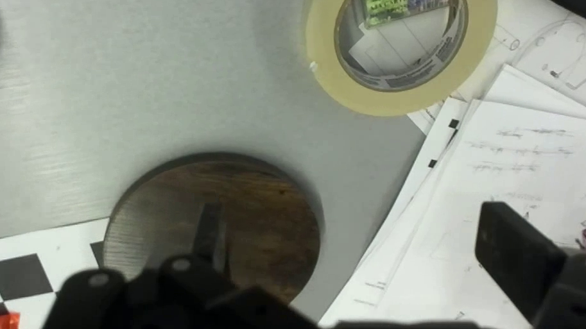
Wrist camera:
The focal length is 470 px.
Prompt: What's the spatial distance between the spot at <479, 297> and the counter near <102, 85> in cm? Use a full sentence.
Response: In the real scene, the spot at <479, 297> and the counter near <102, 85> are separated by 38.6 centimetres, point to point.

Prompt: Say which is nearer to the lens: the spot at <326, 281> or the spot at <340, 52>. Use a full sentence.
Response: Of the spot at <326, 281> and the spot at <340, 52>, the lower depth value goes to the spot at <340, 52>.

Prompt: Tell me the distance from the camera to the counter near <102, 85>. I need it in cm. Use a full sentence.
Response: From the lens, the counter near <102, 85> is about 30.0 centimetres away.

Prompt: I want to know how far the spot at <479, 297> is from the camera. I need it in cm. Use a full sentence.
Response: In this image, the depth of the spot at <479, 297> is roughly 46.3 centimetres.

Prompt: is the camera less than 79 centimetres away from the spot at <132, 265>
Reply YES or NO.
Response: YES

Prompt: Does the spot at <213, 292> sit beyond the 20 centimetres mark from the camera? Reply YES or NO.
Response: NO

